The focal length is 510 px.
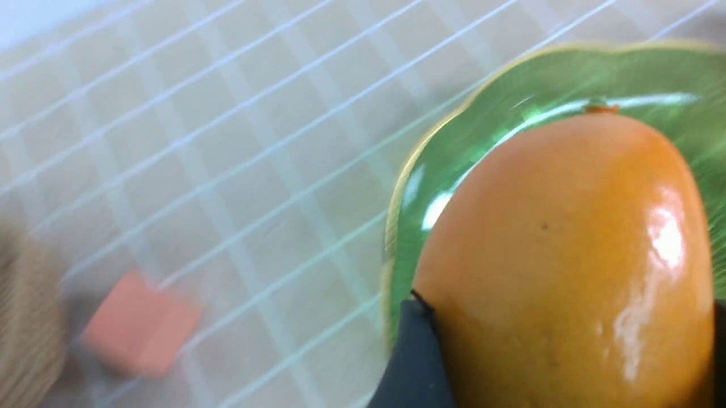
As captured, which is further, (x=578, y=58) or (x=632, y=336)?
(x=578, y=58)

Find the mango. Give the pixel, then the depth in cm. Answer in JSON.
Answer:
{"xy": [567, 238], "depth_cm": 8.7}

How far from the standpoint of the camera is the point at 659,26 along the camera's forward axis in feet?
1.143

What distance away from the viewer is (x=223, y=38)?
37.3cm

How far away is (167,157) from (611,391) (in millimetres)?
314

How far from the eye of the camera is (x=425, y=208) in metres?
0.267

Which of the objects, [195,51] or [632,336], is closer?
[632,336]

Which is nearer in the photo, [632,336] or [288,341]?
[632,336]

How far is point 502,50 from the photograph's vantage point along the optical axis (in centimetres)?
35.0

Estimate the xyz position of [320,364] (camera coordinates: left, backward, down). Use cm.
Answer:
(2.5, -27.6, 8.3)

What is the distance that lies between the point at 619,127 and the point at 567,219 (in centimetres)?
2.6

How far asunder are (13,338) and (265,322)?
0.116 m

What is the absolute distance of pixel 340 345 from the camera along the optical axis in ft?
0.914

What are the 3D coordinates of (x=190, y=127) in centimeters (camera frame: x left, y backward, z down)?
(11.9, -34.6, -5.6)

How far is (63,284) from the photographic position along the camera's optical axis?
12.05 inches

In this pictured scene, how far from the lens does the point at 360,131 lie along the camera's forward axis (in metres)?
0.333

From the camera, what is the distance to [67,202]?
33.0 cm

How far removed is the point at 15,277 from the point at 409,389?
0.232 m
